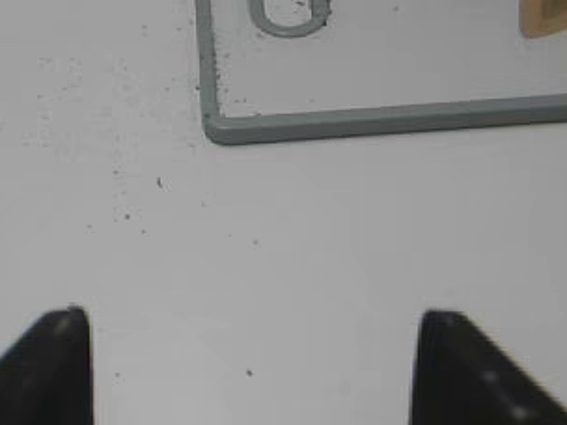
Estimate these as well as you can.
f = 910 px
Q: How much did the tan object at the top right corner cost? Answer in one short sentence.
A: I can't tell its price from the photo.
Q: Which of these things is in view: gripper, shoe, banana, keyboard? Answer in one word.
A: Gripper
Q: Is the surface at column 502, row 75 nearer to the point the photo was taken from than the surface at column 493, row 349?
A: no
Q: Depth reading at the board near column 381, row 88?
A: 0.423 m
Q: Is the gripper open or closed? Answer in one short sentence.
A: The gripper is open.
